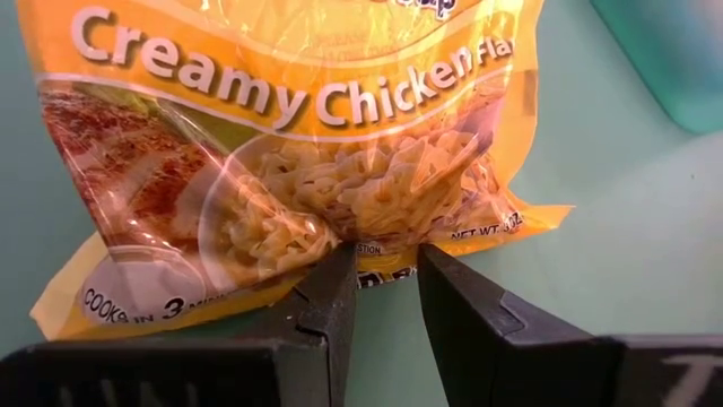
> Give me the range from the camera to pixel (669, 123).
0.173 meters
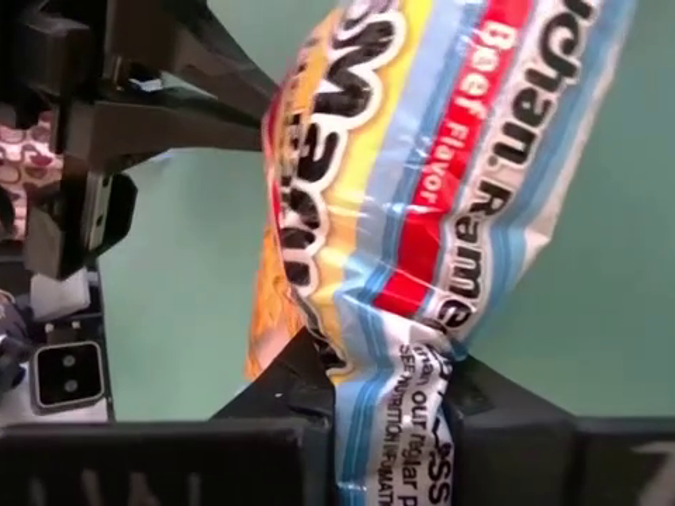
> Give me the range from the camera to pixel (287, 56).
0.207 meters
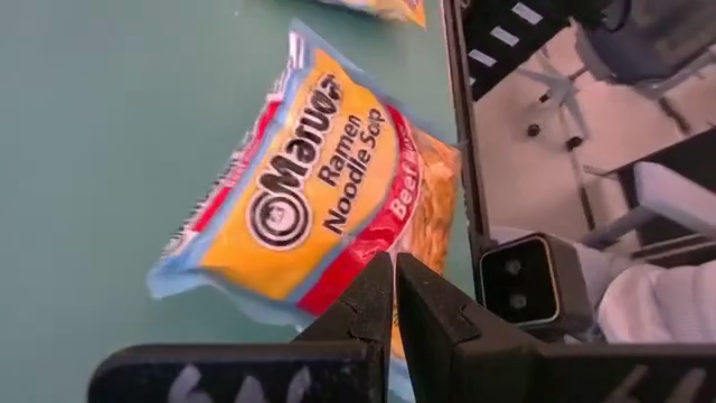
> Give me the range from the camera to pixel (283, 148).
0.134 meters
